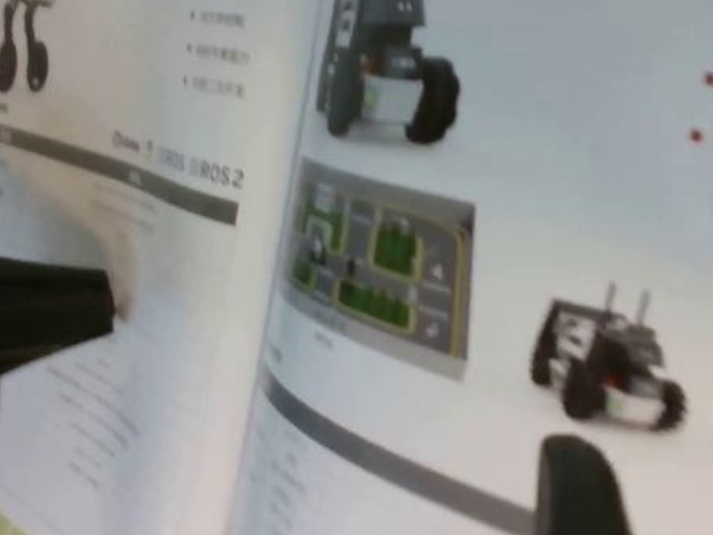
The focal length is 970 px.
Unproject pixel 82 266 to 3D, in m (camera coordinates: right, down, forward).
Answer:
(-0.090, 0.000, 0.324)

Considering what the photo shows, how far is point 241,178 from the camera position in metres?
0.271

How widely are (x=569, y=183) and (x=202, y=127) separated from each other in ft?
0.410

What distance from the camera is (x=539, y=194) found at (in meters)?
0.197

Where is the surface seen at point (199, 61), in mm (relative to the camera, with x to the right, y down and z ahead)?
(-45, -59, 278)

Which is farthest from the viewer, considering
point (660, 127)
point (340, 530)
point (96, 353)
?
point (96, 353)

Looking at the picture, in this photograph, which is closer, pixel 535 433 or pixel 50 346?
pixel 535 433

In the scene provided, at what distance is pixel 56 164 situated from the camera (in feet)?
1.088

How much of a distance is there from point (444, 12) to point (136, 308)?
14.7 centimetres

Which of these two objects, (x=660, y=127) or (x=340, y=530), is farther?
(x=340, y=530)

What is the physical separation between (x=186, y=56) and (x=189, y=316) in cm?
7.6

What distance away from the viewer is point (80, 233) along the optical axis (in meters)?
0.324

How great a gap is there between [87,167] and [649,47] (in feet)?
0.654

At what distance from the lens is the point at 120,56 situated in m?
0.304

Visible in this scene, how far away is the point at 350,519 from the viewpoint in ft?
0.773

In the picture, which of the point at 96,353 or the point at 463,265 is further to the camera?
the point at 96,353

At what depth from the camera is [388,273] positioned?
223 mm

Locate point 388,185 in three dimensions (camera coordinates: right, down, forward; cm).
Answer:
(0.7, -1.9, 22.2)

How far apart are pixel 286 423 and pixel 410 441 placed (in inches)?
1.76

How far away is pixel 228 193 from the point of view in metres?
0.275

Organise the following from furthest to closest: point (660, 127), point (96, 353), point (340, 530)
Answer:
1. point (96, 353)
2. point (340, 530)
3. point (660, 127)

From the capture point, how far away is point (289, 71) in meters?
0.253

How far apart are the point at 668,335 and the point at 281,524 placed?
0.121 metres
